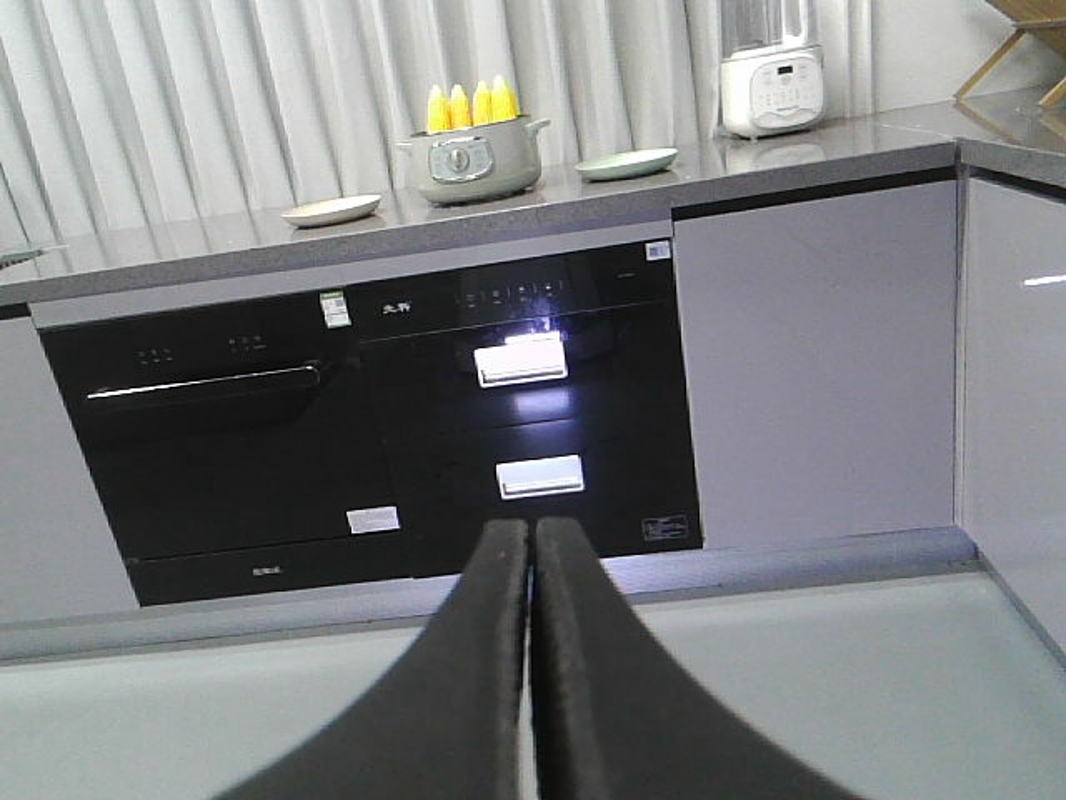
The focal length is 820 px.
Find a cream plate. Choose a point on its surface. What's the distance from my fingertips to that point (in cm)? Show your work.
Where the fingertips would meet: pixel (534, 579), depth ≈ 12.0 cm
Cream plate: pixel (638, 162), depth ≈ 148.9 cm
Ahead = object depth - fingertip depth = 148.9 - 12.0 = 136.9 cm
Right of the fingertips ≈ 18.9 cm
Down from the fingertips ≈ -41.2 cm
Straight-line distance = sqrt(ahead^2 + right^2 + down^2) = sqrt(136.9^2 + 18.9^2 + (-41.2)^2) = 144.2 cm
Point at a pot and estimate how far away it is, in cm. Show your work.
Location: (475, 162)
Edge pixels: (413, 172), (536, 151)
Span in pixels = sqrt((536 - 413)^2 + (172 - 151)^2) = 125 px
True span ≈ 23.4 cm
Depth = focal length * true span / span in pixels = 820 * 23.4 / 125 = 153.5 cm
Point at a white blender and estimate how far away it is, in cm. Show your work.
Location: (772, 50)
Edge pixels: (721, 69), (821, 67)
Span in pixels = sqrt((821 - 721)^2 + (69 - 67)^2) = 100 px
True span ≈ 20.0 cm
Depth = focal length * true span / span in pixels = 820 * 20.0 / 100 = 164.0 cm
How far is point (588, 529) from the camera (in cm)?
162.8
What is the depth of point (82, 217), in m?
2.13
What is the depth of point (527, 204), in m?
1.44
